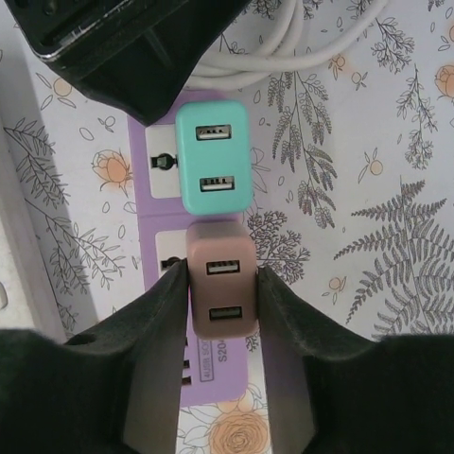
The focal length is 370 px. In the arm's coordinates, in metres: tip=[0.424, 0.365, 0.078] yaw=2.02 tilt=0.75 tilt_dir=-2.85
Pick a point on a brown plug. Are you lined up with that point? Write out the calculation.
Brown plug: at (221, 295)
Where the gripper would land if lowered straight down: (223, 273)
Offset right in the picture ~ -0.003 m
Offset up in the picture ~ -0.005 m
Picture right, in the arm's axes = (cos(yaw), sin(yaw)) = (cos(2.02), sin(2.02)) = (-0.434, 0.901)
Picture up, in the arm's axes = (-sin(yaw), cos(yaw)) = (-0.901, -0.434)
Move = offset right * picture right + offset up * picture up = -0.003 * (-0.434, 0.901) + (-0.005) * (-0.901, -0.434) = (0.006, -0.001) m
Goal = tip + move = (0.424, 0.365) + (0.006, -0.001) = (0.430, 0.364) m
Length of the move = sqrt(0.006**2 + (-0.001)**2) = 0.006 m
Lined up (within 0.02 m)? 0.006 < 0.02, so yes
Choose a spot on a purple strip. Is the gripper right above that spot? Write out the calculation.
Purple strip: at (160, 160)
Where the gripper would land if lowered straight down: (223, 273)
Offset right in the picture ~ -0.026 m
Offset up in the picture ~ 0.046 m
Picture right, in the arm's axes = (cos(yaw), sin(yaw)) = (cos(2.02), sin(2.02)) = (-0.434, 0.901)
Picture up, in the arm's axes = (-sin(yaw), cos(yaw)) = (-0.901, -0.434)
Move = offset right * picture right + offset up * picture up = -0.026 * (-0.434, 0.901) + 0.046 * (-0.901, -0.434) = (-0.030, -0.043) m
Goal = tip + move = (0.424, 0.365) + (-0.030, -0.043) = (0.394, 0.322) m
Length of the move = sqrt((-0.030)**2 + (-0.043)**2) = 0.052 m
Lined up (within 0.02 m)? 0.052 >= 0.02, so no
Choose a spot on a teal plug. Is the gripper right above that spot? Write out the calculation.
Teal plug: at (214, 156)
Where the gripper would land if lowered straight down: (223, 273)
Offset right in the picture ~ -0.006 m
Offset up in the picture ~ 0.046 m
Picture right, in the arm's axes = (cos(yaw), sin(yaw)) = (cos(2.02), sin(2.02)) = (-0.434, 0.901)
Picture up, in the arm's axes = (-sin(yaw), cos(yaw)) = (-0.901, -0.434)
Move = offset right * picture right + offset up * picture up = -0.006 * (-0.434, 0.901) + 0.046 * (-0.901, -0.434) = (-0.039, -0.025) m
Goal = tip + move = (0.424, 0.365) + (-0.039, -0.025) = (0.385, 0.340) m
Length of the move = sqrt((-0.039)**2 + (-0.025)**2) = 0.046 m
Lined up (within 0.02 m)? 0.046 >= 0.02, so no
